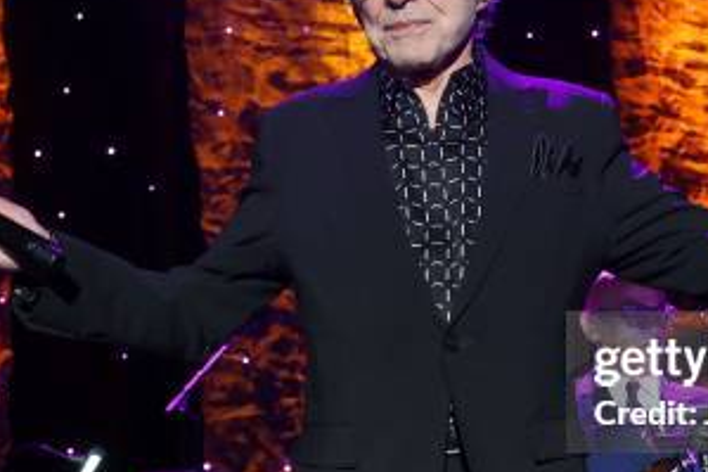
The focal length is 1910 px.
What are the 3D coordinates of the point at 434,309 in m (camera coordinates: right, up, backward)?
(0.10, -0.09, -2.40)

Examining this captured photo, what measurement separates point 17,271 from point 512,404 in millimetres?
673

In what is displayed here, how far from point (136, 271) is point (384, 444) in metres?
0.49

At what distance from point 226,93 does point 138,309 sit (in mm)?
5546

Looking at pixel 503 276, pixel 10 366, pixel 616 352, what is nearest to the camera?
pixel 503 276

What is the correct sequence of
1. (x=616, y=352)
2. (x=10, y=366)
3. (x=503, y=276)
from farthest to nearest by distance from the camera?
(x=10, y=366), (x=616, y=352), (x=503, y=276)

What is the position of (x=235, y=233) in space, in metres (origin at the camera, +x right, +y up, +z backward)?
(-0.16, 0.00, -2.63)

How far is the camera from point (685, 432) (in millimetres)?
5356

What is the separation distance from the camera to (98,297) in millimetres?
2553

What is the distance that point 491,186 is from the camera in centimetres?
248

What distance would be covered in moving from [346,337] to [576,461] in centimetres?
33

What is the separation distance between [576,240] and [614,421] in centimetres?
371

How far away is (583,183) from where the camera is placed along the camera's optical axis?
8.34ft

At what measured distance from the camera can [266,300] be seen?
2708 millimetres

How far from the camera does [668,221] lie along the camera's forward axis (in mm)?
2576

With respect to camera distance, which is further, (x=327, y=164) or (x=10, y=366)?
(x=10, y=366)

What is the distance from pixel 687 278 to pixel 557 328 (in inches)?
9.6

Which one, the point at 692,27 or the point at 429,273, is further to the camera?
the point at 692,27

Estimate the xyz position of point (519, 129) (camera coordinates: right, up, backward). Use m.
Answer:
(0.22, 0.14, -2.54)

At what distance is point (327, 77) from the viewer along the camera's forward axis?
812 cm

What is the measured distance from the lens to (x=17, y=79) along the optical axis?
311 inches

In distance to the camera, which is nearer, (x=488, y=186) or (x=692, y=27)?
(x=488, y=186)

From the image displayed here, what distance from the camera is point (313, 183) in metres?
2.54
